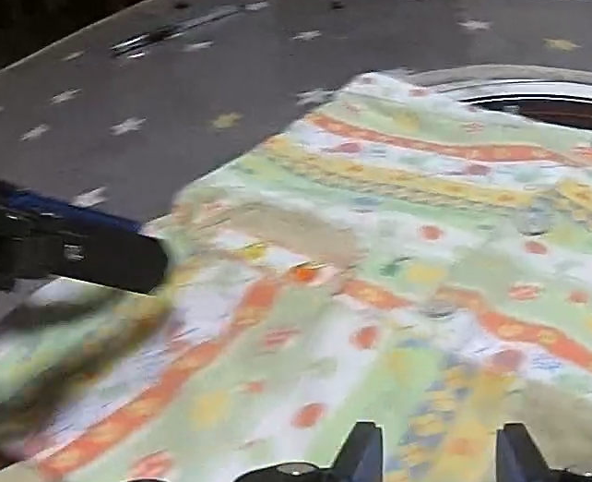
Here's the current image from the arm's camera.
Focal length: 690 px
What's the camera-distance offset of pixel (550, 115) beyond pixel (456, 285)? Report lengths in mm. Tell me briefly.
=> Looks like 119mm.
What's the depth of pixel (8, 101) in this frame? Report lengths in mm. Tell me briefly.
=> 578mm or so.
Looking at this photo, what's the depth of pixel (141, 449)? Report lengths in mm. Tell me briefly.
=> Depth: 196mm.
how far between pixel (550, 115) and pixel (394, 5)
Report lengths in mm. Tell me briefly.
=> Roughly 275mm in a straight line.
Is it the case that pixel (394, 5) is closer to the camera than pixel (581, 124)?
=> Nope
For this image, determine the depth of pixel (446, 343). Report lengths in mm. Tell me briefly.
=> Estimated at 218mm.
Report the point-to-point distance between pixel (581, 124) and pixel (456, 285). Report lengths in mm. Answer in a sentence.
=> The distance is about 171mm.
